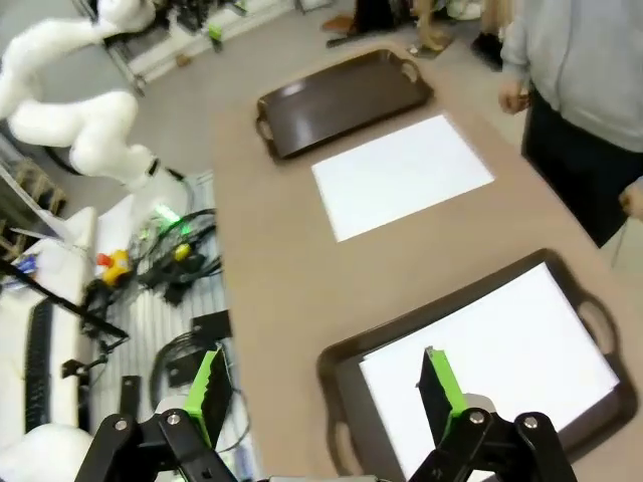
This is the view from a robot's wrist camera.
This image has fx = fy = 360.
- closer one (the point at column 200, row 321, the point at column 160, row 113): The point at column 200, row 321
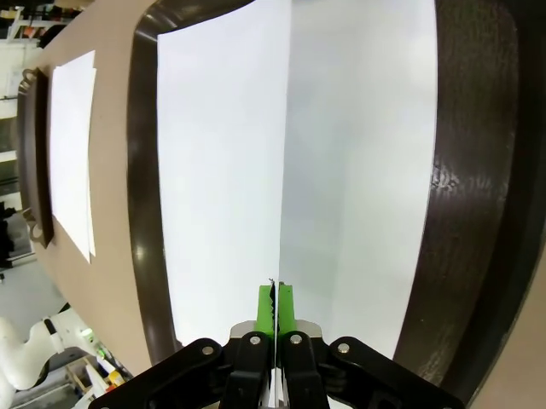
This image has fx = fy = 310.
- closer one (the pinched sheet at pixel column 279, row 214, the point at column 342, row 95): The point at column 342, row 95
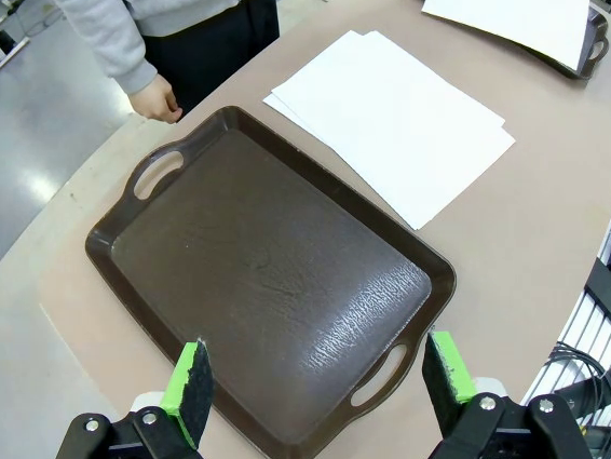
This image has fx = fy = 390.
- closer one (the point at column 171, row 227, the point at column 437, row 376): The point at column 437, row 376
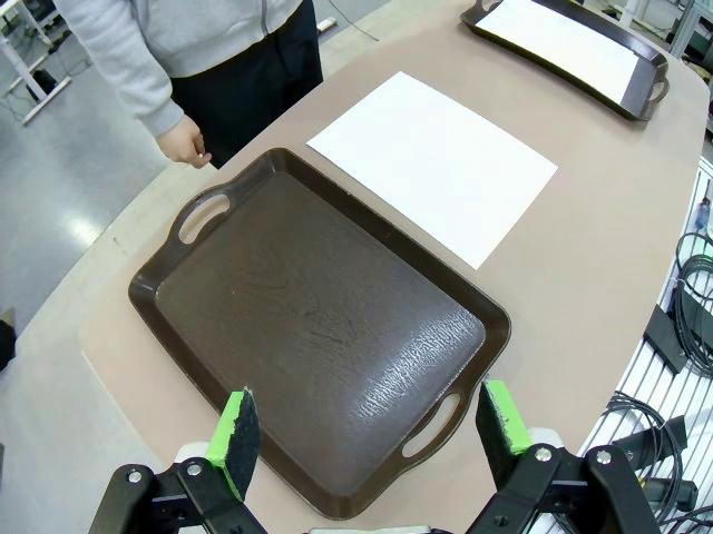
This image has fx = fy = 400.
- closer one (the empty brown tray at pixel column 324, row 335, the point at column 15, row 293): The empty brown tray at pixel column 324, row 335
